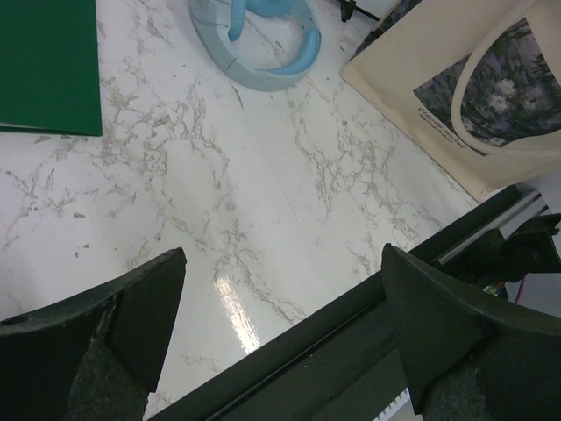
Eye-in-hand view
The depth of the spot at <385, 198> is 547 mm.
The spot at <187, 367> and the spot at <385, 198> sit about 372 mm from each other.
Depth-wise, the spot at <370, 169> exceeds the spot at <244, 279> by 136 mm.
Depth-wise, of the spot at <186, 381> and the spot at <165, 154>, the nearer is the spot at <186, 381>.
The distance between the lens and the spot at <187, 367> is 360 mm.
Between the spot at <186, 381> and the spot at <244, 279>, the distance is 125 mm.
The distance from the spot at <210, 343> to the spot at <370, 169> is 350 mm.
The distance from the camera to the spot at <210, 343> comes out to 377 mm.
